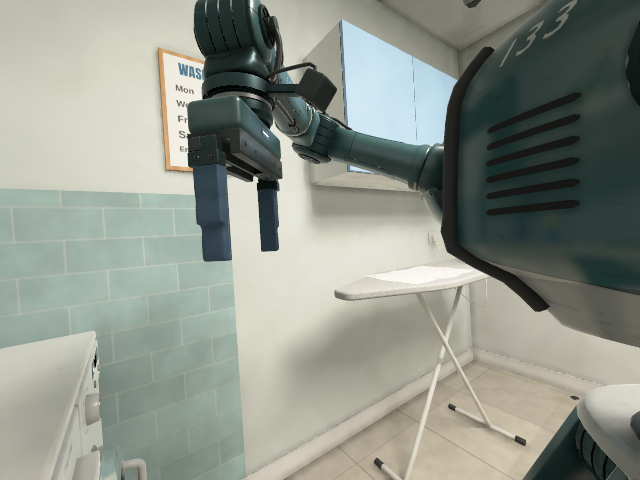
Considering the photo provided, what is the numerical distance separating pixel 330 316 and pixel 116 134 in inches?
45.01

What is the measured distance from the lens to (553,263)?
0.577 ft

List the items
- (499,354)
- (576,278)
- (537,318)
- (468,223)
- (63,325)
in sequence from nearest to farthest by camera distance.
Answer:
1. (576,278)
2. (468,223)
3. (63,325)
4. (537,318)
5. (499,354)

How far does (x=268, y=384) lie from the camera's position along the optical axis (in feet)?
3.933

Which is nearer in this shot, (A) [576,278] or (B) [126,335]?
(A) [576,278]

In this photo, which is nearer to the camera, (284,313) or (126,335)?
(126,335)

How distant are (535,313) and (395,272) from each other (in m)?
1.318

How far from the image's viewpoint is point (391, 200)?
1.690 metres

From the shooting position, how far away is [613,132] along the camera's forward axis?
0.461 ft

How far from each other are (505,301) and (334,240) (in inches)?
57.81

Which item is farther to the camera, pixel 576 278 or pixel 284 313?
pixel 284 313

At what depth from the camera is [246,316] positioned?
1.148 metres

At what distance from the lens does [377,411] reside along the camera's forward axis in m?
1.569

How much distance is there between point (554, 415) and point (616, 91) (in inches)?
81.83

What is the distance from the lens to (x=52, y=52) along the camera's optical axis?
0.821 metres

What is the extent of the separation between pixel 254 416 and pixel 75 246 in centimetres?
91.9

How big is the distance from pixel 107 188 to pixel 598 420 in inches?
47.40

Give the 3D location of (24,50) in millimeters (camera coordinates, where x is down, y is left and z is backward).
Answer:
(-541, 843, -787)

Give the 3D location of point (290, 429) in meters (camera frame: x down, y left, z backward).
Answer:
(0.863, 0.134, -1.257)

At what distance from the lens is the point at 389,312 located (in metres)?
1.659

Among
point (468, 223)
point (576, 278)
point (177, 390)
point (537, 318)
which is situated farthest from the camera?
point (537, 318)

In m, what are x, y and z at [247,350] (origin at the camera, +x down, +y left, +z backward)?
(0.460, 0.302, -1.148)

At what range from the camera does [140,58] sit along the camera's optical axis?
94.9 cm
